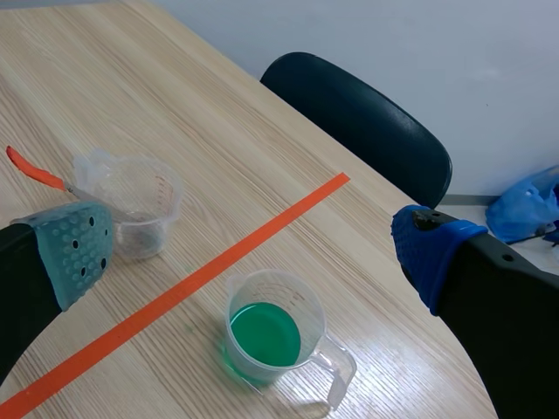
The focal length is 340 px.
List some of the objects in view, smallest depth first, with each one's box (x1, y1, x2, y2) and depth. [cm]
orange tape strip: [0, 173, 349, 419]; 28.3 cm
clear plastic measuring cup: [225, 270, 356, 409]; 34.4 cm
clear plastic measuring cup: [73, 149, 183, 258]; 41.0 cm
black chair: [260, 52, 452, 208]; 64.7 cm
blue plastic bag: [486, 166, 559, 243]; 159.3 cm

